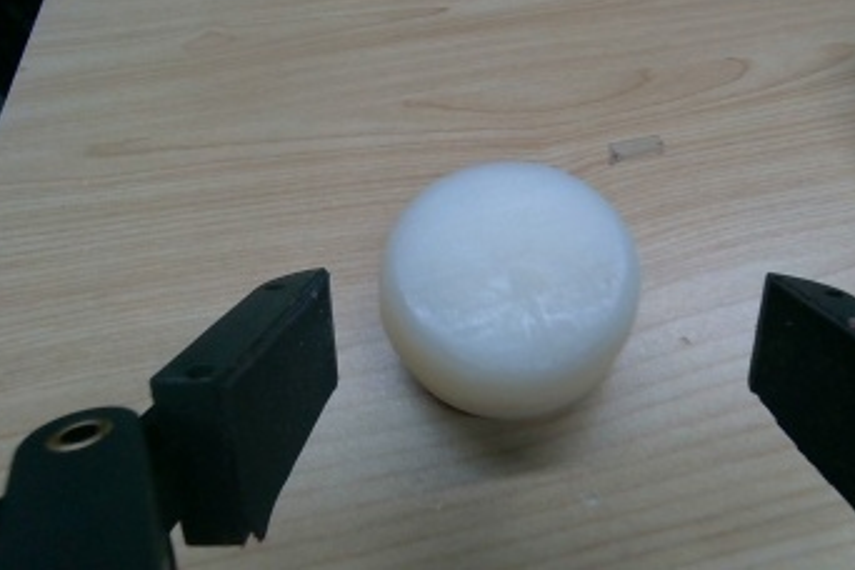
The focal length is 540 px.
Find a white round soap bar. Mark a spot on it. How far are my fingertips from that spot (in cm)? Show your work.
Where the fingertips would meet: at (539, 301), depth ≈ 11.2 cm
White round soap bar: at (511, 278), depth ≈ 12.4 cm
Ahead = object depth - fingertip depth = 12.4 - 11.2 = 1.2 cm
Right of the fingertips ≈ -0.5 cm
Down from the fingertips ≈ -0.4 cm
Total distance = √(ahead² + right² + down²) = √(1.2² + (-0.5)² + (-0.4)²) = 1.4 cm
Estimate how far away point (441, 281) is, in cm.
12.5
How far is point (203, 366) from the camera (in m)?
0.065
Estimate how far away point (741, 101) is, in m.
0.209
